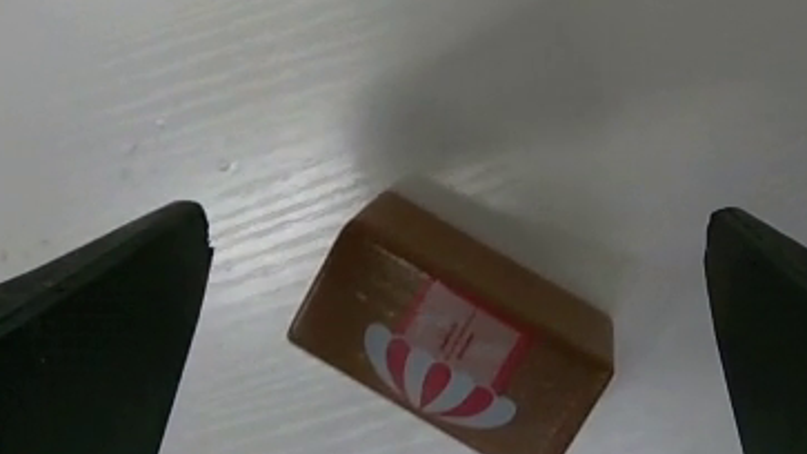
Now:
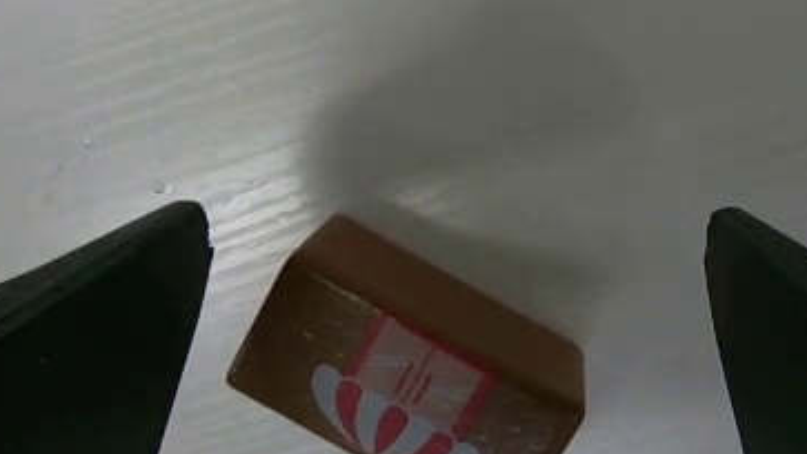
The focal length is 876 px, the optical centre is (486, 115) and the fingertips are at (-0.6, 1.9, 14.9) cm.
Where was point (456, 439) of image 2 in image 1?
[495, 393]
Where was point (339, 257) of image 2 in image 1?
[389, 227]
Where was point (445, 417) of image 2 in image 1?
[485, 373]
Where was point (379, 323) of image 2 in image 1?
[425, 286]
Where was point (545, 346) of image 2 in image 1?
[577, 311]
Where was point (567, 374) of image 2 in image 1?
[598, 337]
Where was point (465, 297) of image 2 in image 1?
[504, 266]
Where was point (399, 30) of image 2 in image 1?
[446, 20]
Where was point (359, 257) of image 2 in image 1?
[407, 227]
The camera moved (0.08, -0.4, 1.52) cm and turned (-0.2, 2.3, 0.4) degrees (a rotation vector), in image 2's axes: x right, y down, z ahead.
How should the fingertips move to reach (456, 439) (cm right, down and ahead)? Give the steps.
Same point in image 1: (495, 393)
Lens distortion: small
With the camera's turn undone = (495, 393) rotated by (0.2, -2.3, -0.4) degrees = (462, 390)
Shift in y = 390 - 439 = -49 px
Pixels from centre = 390 - 115 = 275 px
Depth = (focal length * move down - pixels from centre * move ahead) / shift = (876 * (-0.4) - 275 * 1.52) / (-49) = (-350.4 - 418) / (-49) = -768.4 / (-49) = 15.7 cm
Right of the camera = (x - centre x) * depth / focal length = (456 - 486) * 15.7 / 876 = -0.5 cm
Down from the camera = (y - centre y) * depth / focal length = (439 - 115) * 15.7 / 876 = 5.8 cm
From the fingertips = (right, down, depth) - fingertips = (-0.5, 5.8, 15.7) - (-0.6, 1.9, 14.9) = (0.1, 3.9, 0.8) cm
Between the fingers? no
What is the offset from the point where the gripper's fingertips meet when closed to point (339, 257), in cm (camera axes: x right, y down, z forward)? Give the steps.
Same point in image 1: (389, 227)
Lens distortion: small
With the camera's turn undone = (389, 227) rotated by (0.2, -2.3, -0.4) degrees = (354, 225)
Shift in y = 225 - 257 = -32 px
Pixels from centre = 225 - 115 = 110 px
Depth = (focal length * move down - pixels from centre * move ahead) / shift = (876 * (-0.4) - 110 * 1.52) / (-32) = (-350.4 - 167.2) / (-32) = -517.6 / (-32) = 16.2 cm
Right of the camera = (x - centre x) * depth / focal length = (339 - 486) * 16.2 / 876 = -2.7 cm
Down from the camera = (y - centre y) * depth / focal length = (257 - 115) * 16.2 / 876 = 2.6 cm
From the fingertips = (right, down, depth) - fingertips = (-2.7, 2.6, 16.2) - (-0.6, 1.9, 14.9) = (-2.1, 0.7, 1.3) cm
Between the fingers? maybe
